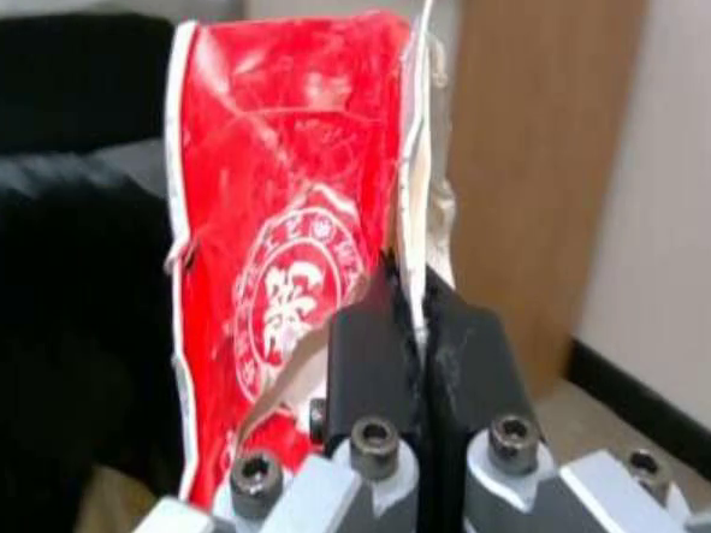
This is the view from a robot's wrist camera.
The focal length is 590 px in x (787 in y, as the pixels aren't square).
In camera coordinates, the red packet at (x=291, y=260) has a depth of 0.16 m.
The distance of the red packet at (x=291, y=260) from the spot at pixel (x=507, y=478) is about 0.08 m.
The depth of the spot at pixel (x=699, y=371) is 0.72 m.
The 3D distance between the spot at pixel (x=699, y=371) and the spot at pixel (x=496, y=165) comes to 0.37 m.
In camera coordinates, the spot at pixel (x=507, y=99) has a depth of 0.55 m.
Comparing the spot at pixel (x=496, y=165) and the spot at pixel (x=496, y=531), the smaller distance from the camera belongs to the spot at pixel (x=496, y=531).
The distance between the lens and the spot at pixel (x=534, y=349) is 0.73 m.
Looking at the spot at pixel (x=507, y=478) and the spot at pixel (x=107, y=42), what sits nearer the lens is the spot at pixel (x=507, y=478).
